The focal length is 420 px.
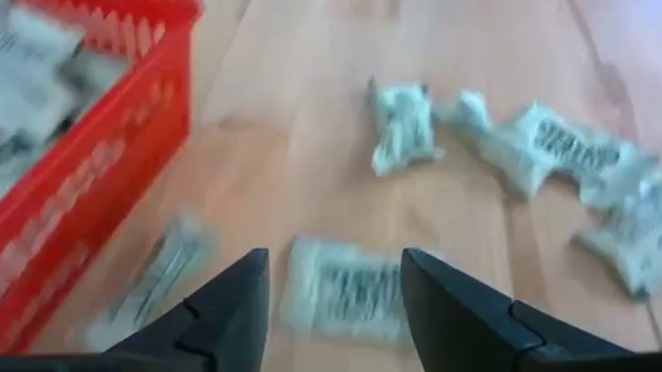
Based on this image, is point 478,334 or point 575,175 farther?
point 575,175

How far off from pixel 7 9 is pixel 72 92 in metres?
0.047

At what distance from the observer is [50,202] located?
0.103m

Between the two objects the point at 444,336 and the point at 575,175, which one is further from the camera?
the point at 575,175

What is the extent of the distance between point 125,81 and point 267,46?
0.115 m

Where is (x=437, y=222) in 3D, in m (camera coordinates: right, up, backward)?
(0.039, -0.014, -0.160)

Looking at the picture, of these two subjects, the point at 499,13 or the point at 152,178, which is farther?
the point at 499,13

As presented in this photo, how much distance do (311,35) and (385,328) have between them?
6.28 inches

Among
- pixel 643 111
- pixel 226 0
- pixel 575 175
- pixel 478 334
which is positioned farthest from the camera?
pixel 226 0

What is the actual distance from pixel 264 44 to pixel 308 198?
0.331 feet

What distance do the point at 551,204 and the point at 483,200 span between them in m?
0.026

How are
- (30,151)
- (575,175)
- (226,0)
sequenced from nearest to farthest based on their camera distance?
(30,151)
(575,175)
(226,0)

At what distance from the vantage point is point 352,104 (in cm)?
19.6

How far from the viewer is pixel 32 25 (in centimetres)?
14.3

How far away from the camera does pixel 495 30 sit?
0.237m

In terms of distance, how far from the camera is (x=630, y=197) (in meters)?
0.164

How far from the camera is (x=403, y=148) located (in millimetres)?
174

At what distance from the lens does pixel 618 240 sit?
0.498ft

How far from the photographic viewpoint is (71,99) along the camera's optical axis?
14.4 cm

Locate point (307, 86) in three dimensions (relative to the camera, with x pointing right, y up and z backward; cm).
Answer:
(-1.2, 4.7, -20.2)

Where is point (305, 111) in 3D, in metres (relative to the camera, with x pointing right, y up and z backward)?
(-0.012, 0.034, -0.192)

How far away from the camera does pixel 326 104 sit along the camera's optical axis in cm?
19.5

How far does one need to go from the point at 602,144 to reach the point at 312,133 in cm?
12.0
